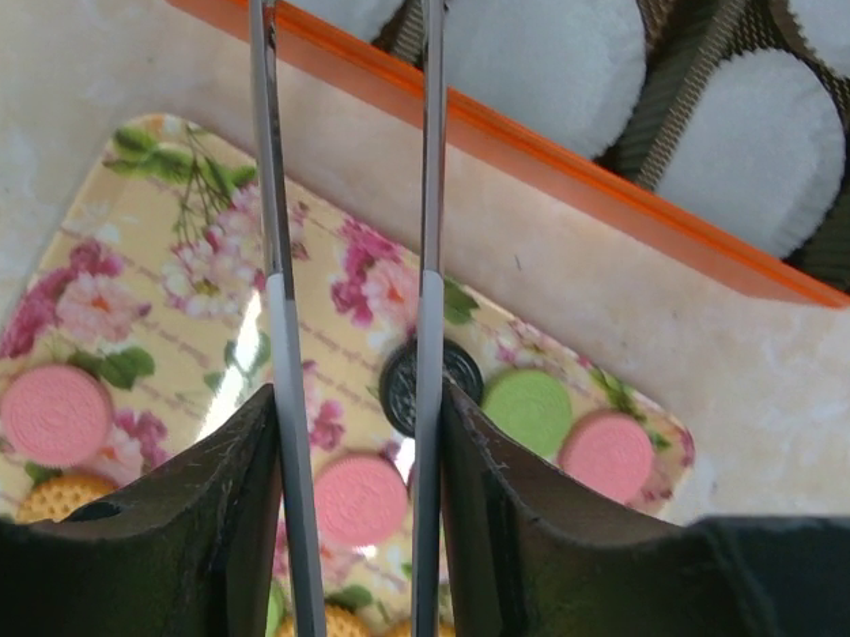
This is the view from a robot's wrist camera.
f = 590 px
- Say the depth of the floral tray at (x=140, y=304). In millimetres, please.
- Depth: 251 mm.
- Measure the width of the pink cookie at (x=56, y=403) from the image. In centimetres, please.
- Approximately 4.6 cm.
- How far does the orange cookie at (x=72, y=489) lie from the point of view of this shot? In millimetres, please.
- 248 mm from the camera.
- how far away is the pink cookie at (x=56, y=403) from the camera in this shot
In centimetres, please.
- Approximately 24.7 cm.
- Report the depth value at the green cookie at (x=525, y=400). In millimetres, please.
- That's 269 mm.
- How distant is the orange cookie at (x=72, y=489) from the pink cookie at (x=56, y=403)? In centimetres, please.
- Roughly 3.7 cm in a straight line.
